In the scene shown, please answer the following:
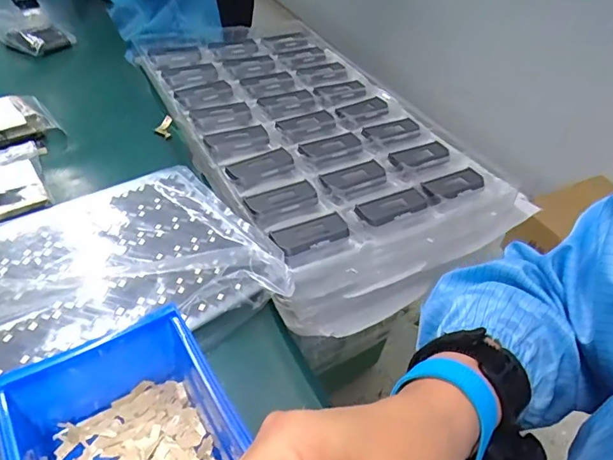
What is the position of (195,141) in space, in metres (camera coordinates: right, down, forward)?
(-0.130, -0.105, 0.548)

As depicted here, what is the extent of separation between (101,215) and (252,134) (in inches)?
8.33

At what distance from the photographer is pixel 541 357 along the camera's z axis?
264 millimetres

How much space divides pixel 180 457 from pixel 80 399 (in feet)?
0.244

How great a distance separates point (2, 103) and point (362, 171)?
0.418 metres

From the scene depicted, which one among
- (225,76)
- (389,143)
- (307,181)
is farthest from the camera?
(225,76)

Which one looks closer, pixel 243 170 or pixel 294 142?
pixel 243 170

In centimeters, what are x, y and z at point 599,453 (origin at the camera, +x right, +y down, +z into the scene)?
(14.6, 11.2, 23.2)

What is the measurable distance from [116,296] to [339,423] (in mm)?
248

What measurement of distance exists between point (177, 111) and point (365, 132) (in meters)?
0.236

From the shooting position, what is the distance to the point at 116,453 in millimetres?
291

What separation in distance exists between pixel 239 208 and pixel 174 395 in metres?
0.196

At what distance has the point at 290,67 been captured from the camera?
2.364 feet

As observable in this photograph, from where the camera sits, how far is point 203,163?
0.529 metres

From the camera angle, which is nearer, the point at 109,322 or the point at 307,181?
the point at 109,322

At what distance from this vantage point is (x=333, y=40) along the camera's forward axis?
197.1cm

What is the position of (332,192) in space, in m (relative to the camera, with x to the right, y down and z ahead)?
(0.028, -0.039, 0.485)

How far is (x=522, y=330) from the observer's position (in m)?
0.265

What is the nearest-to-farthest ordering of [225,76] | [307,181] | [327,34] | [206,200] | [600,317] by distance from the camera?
[600,317], [206,200], [307,181], [225,76], [327,34]

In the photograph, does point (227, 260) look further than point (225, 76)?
No

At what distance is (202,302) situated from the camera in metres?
0.364

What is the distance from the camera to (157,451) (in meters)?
0.293

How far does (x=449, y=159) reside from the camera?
0.559 metres
